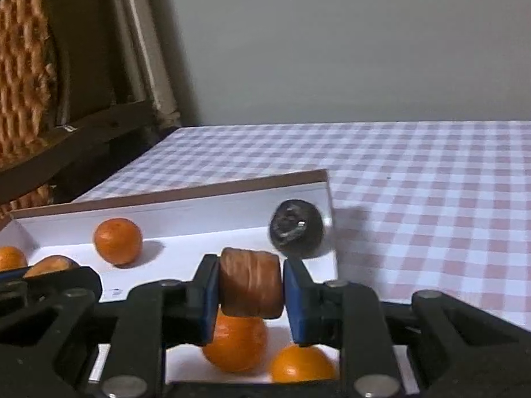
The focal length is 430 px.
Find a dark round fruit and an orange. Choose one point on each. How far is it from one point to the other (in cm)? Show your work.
Dark round fruit: at (296, 225), depth ≈ 29.8 cm
Orange: at (238, 345), depth ≈ 20.0 cm
Offset across the image ≈ 6.0 cm
Depth offset = 29.8 − 20.0 = 9.8 cm
Distance = √(offset across the image² + depth offset²) = √(6.0² + 9.8²) = 11.5 cm
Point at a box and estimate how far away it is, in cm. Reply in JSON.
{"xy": [184, 225], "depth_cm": 36.4}
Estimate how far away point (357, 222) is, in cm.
33.4
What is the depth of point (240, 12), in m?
0.624
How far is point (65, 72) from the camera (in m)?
0.623
